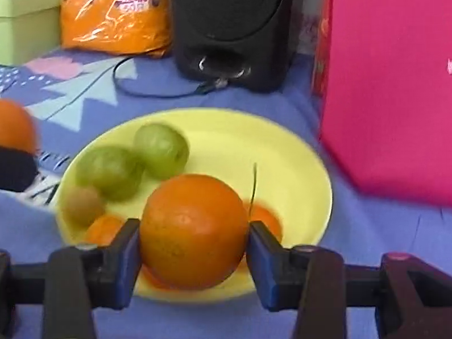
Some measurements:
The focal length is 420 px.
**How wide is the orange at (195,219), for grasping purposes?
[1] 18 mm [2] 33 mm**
2

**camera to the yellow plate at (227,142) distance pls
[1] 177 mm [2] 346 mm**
2

